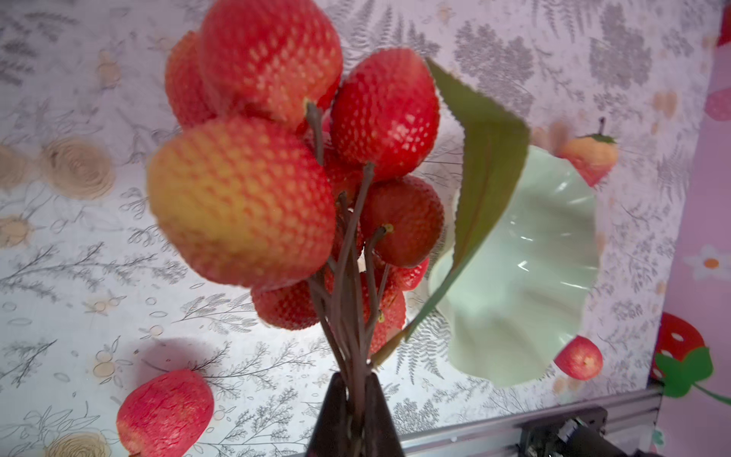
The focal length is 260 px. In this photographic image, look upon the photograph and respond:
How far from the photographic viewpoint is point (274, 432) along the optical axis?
238 mm

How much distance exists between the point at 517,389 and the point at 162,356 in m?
0.42

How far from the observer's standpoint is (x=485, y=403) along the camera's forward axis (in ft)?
1.10

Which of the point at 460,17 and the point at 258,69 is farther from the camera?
the point at 460,17

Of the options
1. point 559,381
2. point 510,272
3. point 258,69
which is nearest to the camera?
point 258,69

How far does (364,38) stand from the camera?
8.85 inches

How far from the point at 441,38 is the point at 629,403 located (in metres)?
0.67

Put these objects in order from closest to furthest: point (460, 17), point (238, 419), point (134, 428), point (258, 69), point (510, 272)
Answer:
point (258, 69)
point (134, 428)
point (238, 419)
point (460, 17)
point (510, 272)

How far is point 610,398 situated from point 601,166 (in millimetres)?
403

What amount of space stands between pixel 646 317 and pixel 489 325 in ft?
1.35

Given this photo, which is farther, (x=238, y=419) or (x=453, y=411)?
(x=453, y=411)

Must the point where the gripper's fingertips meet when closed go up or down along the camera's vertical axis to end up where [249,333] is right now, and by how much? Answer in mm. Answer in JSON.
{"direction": "down", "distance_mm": 27}

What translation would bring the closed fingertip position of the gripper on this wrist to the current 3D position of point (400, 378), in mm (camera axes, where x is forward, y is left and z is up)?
(188, -49, -95)

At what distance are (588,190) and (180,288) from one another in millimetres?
392

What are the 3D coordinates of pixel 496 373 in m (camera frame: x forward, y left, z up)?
(0.248, -0.136, -0.124)

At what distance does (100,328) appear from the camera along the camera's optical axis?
0.600 feet

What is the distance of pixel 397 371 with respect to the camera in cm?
27.9

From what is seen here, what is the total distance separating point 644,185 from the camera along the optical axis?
1.340 ft

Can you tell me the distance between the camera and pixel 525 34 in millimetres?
289

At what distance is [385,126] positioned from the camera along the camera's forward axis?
8.3 centimetres

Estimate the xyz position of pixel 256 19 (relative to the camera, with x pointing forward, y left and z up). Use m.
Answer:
(0.066, 0.026, 0.052)

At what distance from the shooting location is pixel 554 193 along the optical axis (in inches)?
10.76

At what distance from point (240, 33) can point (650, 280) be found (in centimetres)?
67.9

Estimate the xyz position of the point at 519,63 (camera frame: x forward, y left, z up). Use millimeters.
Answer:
(290, -184, 184)

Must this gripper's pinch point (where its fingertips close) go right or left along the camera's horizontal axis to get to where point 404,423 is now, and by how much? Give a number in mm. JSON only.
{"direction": "right", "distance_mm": 55}

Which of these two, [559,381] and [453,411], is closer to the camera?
[453,411]

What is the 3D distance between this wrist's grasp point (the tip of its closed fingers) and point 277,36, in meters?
0.10
